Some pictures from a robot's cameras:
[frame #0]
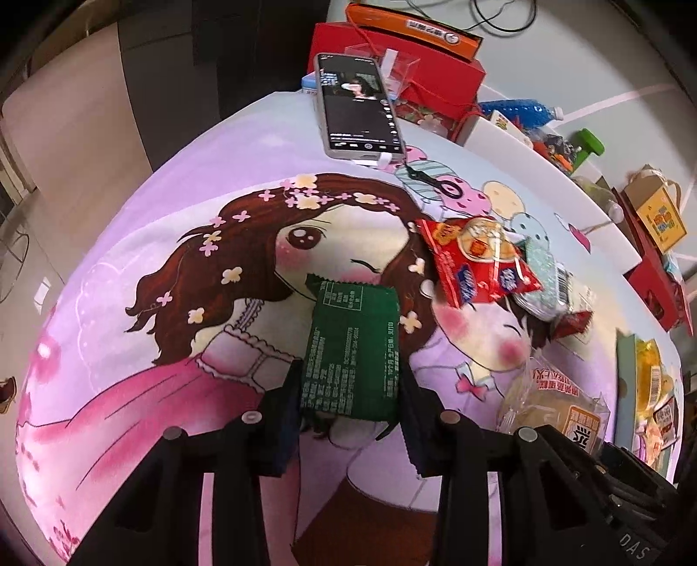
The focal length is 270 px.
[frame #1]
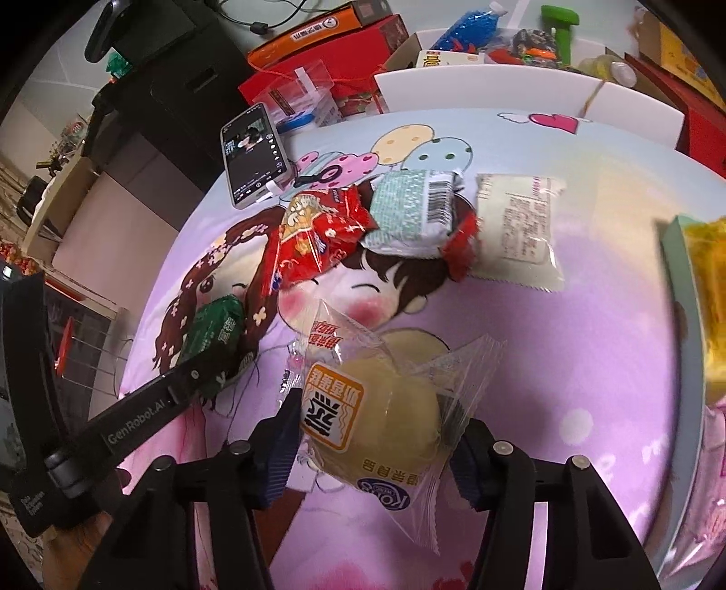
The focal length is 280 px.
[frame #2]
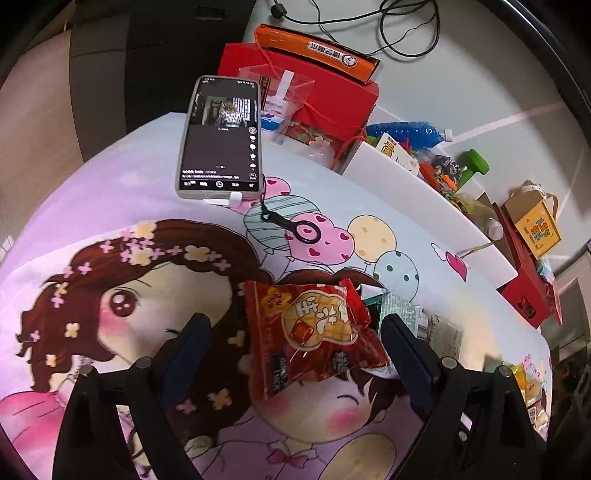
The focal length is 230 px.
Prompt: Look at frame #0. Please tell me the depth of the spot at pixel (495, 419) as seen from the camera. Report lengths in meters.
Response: 0.142 m

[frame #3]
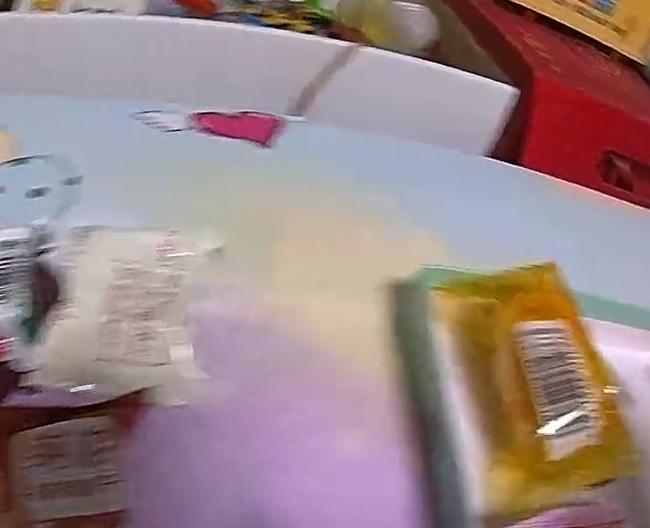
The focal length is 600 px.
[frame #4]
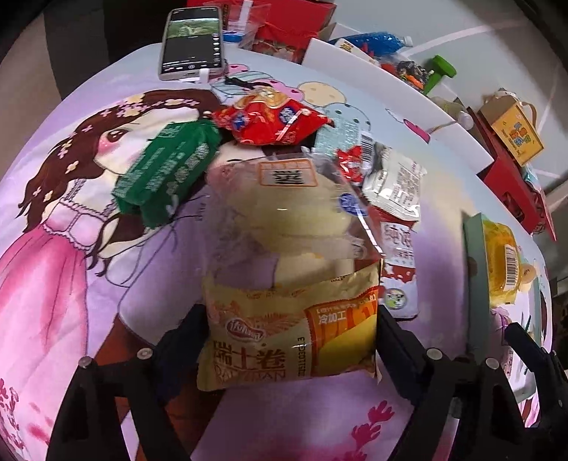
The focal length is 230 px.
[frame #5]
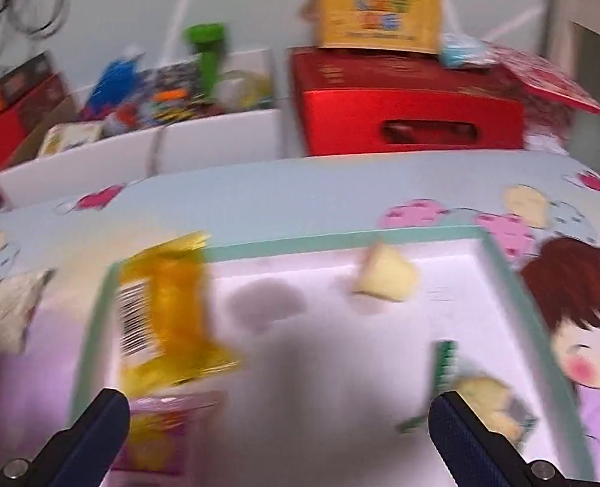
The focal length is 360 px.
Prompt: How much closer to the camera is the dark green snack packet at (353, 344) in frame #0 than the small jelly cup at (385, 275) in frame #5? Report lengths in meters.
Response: 0.119 m

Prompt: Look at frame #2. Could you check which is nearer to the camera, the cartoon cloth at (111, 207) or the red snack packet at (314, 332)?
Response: the red snack packet

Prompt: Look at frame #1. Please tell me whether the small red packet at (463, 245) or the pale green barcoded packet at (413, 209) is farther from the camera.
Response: the pale green barcoded packet

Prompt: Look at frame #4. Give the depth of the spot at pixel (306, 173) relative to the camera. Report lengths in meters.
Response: 0.120 m

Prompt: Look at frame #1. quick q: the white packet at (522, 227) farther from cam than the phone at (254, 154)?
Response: nope

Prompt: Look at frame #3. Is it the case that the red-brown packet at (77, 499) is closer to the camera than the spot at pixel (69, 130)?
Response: yep

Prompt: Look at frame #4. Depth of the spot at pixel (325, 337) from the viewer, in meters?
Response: 0.086 m

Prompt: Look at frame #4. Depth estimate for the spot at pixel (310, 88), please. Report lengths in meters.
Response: 0.241 m

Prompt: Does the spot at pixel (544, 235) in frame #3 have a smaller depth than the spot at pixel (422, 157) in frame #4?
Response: nope

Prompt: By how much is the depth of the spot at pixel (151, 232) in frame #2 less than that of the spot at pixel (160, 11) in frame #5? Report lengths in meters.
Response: 0.393 m

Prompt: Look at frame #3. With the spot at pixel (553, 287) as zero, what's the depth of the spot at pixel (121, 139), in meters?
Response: 0.069 m

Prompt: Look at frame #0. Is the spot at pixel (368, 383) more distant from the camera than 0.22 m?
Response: nope

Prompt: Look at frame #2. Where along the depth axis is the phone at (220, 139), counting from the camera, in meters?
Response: 0.188 m

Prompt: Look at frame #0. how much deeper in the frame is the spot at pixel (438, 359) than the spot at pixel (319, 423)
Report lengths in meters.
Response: 0.024 m

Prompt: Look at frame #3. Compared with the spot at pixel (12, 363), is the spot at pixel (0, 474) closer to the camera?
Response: yep

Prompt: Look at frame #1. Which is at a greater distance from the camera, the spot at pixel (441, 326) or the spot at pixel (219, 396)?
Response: the spot at pixel (219, 396)

